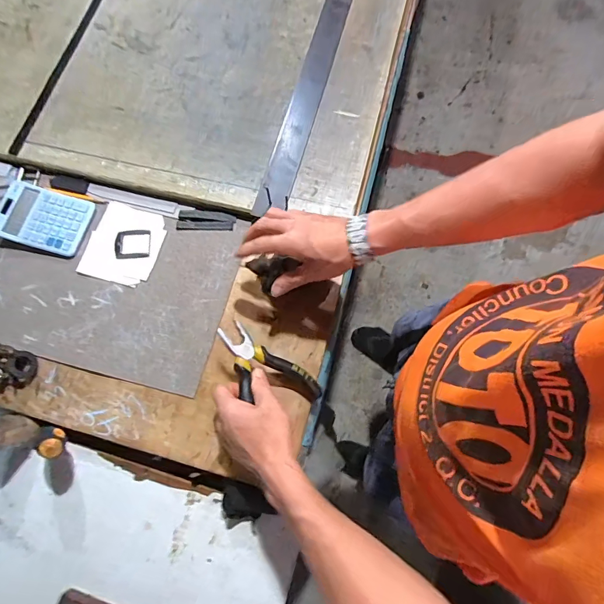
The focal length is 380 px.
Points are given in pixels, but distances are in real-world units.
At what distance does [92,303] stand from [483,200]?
537 millimetres

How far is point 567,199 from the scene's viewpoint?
1.121 feet

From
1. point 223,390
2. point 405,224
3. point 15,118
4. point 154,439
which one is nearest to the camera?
point 405,224

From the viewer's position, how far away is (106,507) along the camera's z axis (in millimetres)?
515

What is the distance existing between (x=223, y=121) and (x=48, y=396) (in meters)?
0.501

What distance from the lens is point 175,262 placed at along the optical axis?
23.04 inches

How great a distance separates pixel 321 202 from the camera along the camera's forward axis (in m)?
0.584

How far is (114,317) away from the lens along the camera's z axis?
1.829ft

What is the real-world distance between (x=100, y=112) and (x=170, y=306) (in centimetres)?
36.8

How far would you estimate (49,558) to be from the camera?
0.498m

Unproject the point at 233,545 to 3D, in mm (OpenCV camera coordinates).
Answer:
(-93, 327, 499)

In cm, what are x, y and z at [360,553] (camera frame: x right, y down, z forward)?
(5.2, 22.1, 32.8)

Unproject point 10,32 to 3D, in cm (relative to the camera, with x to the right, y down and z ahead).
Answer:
(-54.7, -50.4, 72.0)

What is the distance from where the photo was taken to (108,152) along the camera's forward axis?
625 mm

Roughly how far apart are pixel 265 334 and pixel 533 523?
1.227 ft

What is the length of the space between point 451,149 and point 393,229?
1.383m

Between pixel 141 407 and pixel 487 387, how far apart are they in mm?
445

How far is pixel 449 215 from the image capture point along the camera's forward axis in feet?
1.255

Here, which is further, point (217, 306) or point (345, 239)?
point (217, 306)

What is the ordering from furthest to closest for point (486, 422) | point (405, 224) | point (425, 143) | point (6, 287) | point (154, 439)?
point (425, 143), point (6, 287), point (154, 439), point (405, 224), point (486, 422)

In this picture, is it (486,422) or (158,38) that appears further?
(158,38)

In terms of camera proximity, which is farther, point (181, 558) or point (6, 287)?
point (6, 287)

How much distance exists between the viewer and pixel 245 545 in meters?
0.497
